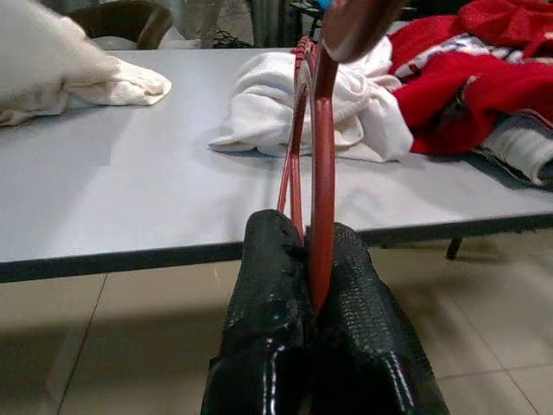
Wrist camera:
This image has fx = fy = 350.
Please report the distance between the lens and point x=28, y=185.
0.279 m
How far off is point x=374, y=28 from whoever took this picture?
0.053 m
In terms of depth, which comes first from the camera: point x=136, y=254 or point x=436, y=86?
point x=136, y=254
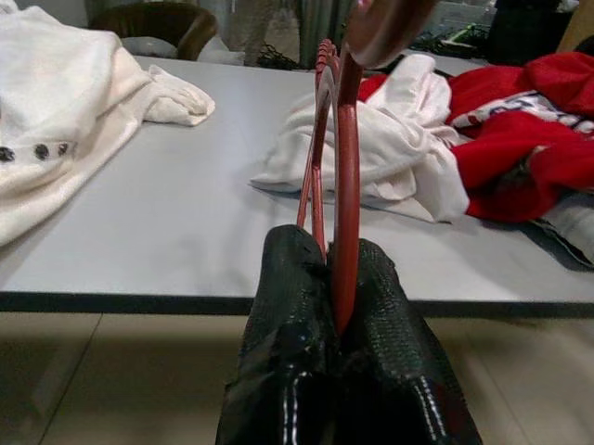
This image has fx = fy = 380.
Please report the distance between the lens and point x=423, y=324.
0.062 m
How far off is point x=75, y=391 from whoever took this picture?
0.880 m
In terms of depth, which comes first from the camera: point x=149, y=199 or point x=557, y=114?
point x=149, y=199
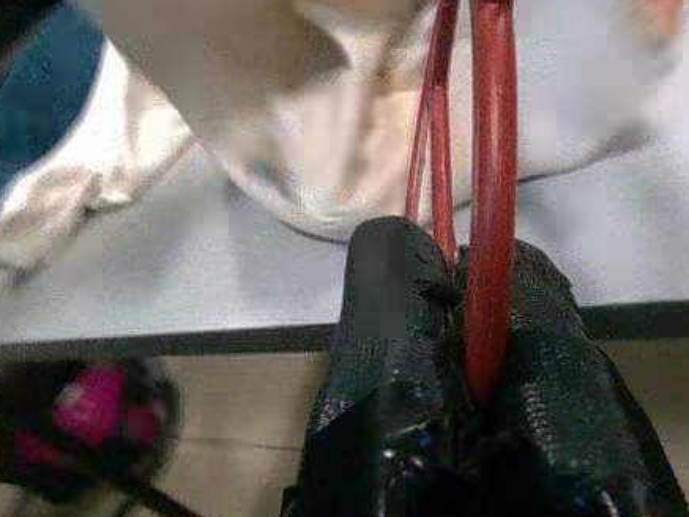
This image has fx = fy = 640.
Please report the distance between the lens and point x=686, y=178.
0.184 m
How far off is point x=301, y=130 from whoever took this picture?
0.242 m
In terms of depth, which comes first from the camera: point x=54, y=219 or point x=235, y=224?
point x=235, y=224
